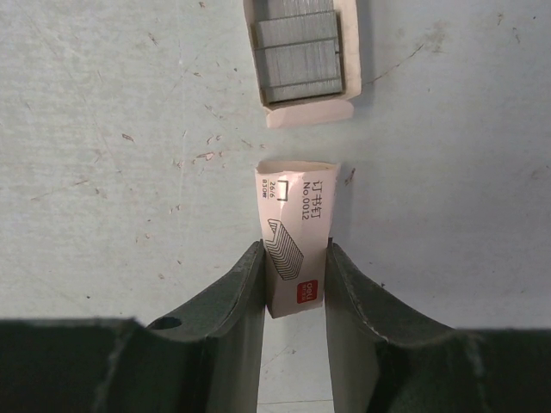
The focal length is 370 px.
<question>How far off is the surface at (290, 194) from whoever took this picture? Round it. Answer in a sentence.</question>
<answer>Along the camera's viewing axis, the surface at (290, 194) is 12 cm out.</answer>
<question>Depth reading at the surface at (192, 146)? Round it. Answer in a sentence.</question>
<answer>The surface at (192, 146) is at a depth of 14 cm.</answer>
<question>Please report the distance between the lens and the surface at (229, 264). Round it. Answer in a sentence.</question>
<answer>The scene depth at the surface at (229, 264) is 16 cm.</answer>
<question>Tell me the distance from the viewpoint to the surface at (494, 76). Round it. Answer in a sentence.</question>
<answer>By my estimate, the surface at (494, 76) is 13 cm from the camera.</answer>
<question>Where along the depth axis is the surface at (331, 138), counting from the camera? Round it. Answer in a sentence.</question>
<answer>Along the camera's viewing axis, the surface at (331, 138) is 14 cm out.</answer>
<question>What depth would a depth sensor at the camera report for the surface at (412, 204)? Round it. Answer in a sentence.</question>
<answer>The scene depth at the surface at (412, 204) is 15 cm.</answer>
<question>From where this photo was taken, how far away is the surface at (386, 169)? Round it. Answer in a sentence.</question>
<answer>By my estimate, the surface at (386, 169) is 14 cm from the camera.</answer>
